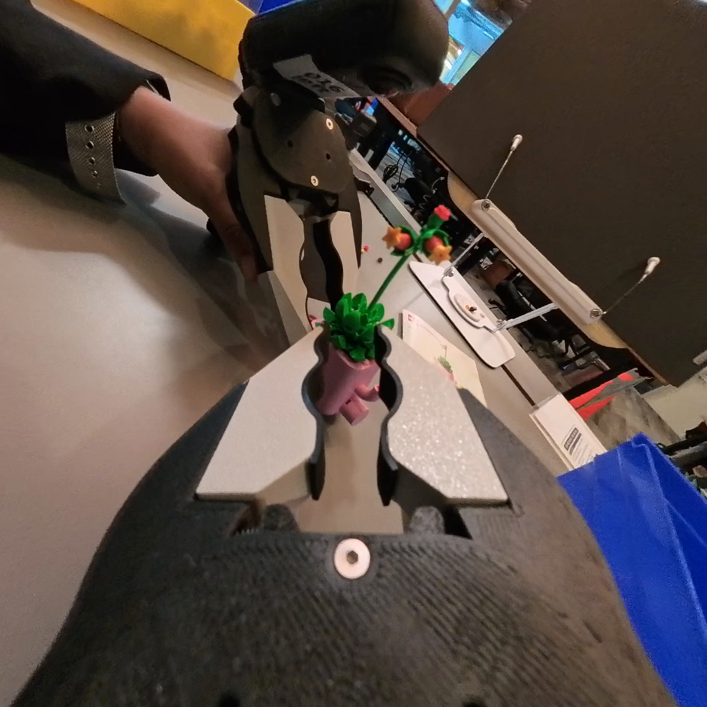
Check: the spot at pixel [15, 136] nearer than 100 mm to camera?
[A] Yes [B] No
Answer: [B]
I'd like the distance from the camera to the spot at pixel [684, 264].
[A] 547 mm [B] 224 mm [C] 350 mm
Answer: [C]
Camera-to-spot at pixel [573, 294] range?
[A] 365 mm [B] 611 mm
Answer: [A]
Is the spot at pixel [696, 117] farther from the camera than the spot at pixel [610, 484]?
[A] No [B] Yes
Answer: [B]
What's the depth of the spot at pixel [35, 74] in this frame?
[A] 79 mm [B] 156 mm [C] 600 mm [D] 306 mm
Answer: [B]
